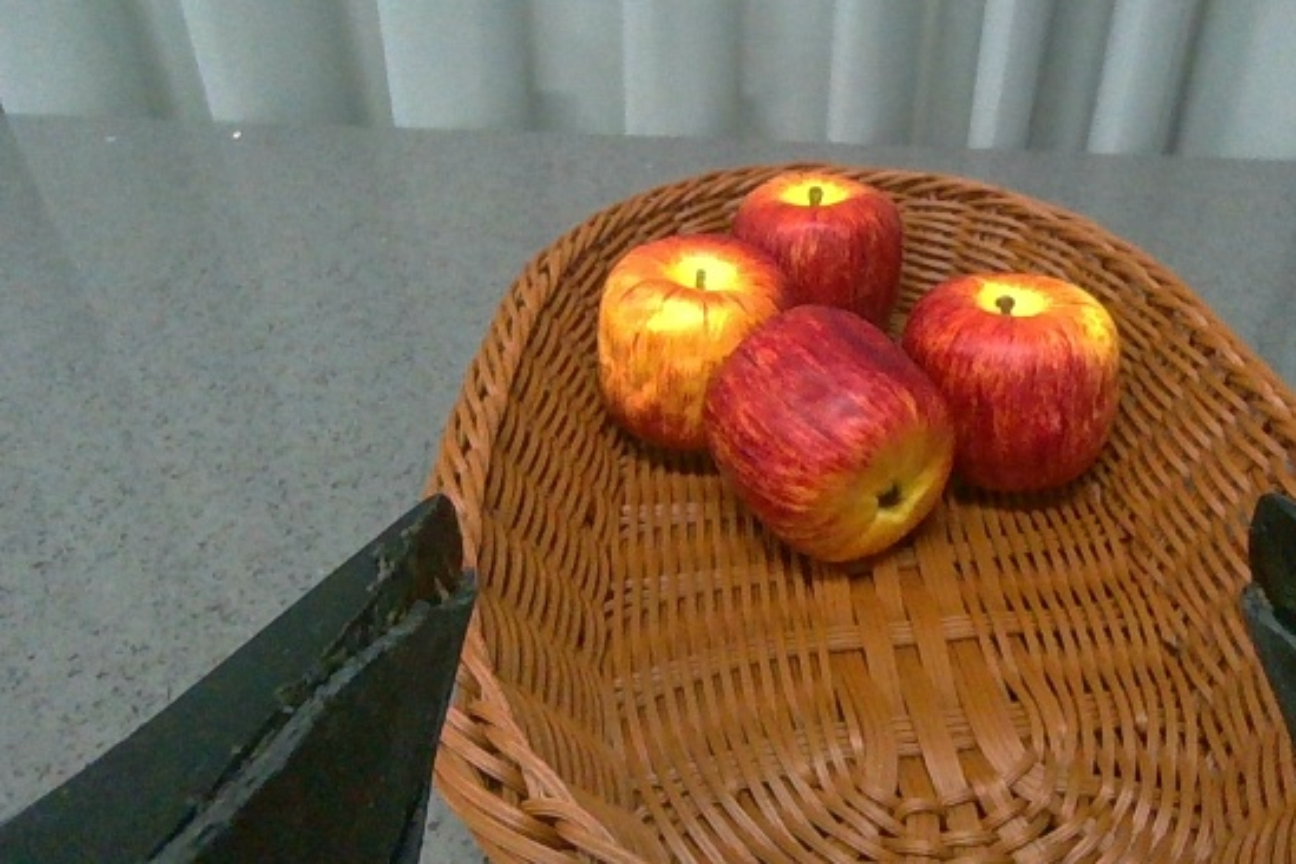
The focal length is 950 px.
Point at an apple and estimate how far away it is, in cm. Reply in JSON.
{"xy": [832, 433], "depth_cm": 25.4}
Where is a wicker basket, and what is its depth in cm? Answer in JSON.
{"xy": [1035, 688], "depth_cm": 25.1}
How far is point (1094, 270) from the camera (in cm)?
36.4
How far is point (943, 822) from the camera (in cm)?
21.7
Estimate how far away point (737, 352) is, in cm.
28.2
